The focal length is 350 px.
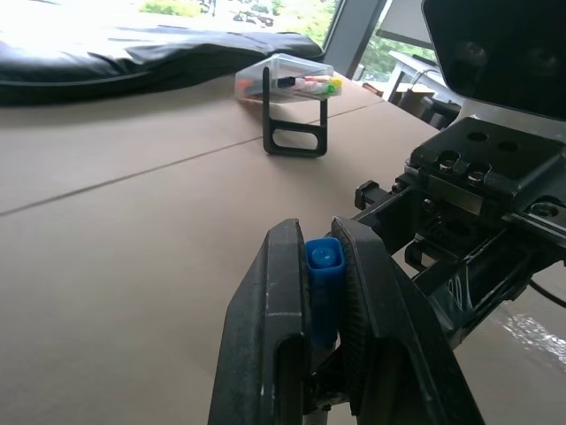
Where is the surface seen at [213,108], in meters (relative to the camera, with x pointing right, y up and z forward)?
(-0.079, 0.123, 0.395)

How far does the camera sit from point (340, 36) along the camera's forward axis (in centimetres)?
91.6

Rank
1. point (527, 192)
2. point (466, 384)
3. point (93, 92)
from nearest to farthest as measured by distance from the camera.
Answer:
1. point (466, 384)
2. point (527, 192)
3. point (93, 92)

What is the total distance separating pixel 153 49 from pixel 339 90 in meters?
0.202

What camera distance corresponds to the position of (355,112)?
0.538 metres

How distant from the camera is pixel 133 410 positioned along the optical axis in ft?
0.501

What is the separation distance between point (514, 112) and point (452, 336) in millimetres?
77

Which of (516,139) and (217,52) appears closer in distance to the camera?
(516,139)

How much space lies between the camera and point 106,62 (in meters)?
0.328

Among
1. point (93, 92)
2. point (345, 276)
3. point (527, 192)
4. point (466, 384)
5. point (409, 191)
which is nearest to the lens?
point (466, 384)

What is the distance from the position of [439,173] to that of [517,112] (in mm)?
31

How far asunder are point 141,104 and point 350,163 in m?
0.234

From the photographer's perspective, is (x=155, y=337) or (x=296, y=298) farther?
(x=155, y=337)

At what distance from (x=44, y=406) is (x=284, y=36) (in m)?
0.585

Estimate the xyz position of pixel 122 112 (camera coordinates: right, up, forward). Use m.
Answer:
(-0.152, 0.099, 0.329)

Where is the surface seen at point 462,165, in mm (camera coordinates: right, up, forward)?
(58, 17, 111)

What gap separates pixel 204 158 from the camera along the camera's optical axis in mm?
317

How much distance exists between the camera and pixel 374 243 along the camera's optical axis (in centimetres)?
8.2

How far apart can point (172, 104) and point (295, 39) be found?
12.44 inches

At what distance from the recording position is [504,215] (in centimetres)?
10.5

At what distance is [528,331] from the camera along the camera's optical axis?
284mm

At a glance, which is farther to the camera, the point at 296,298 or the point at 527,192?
the point at 527,192

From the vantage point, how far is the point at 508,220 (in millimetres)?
105
